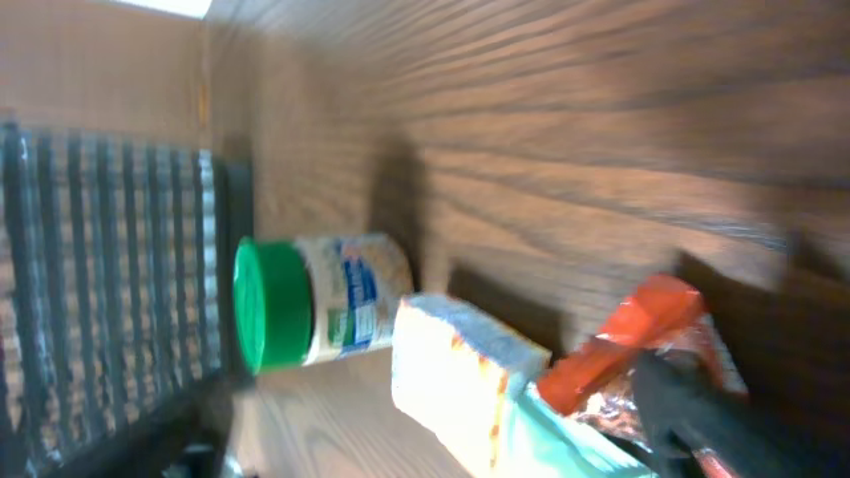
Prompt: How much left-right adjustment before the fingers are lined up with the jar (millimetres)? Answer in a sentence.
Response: Lining my fingers up with the jar takes a sideways move of 49 mm left.

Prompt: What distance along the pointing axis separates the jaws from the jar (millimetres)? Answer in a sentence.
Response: Along where the gripper points, the separation between its tips and the jar is 107 mm.

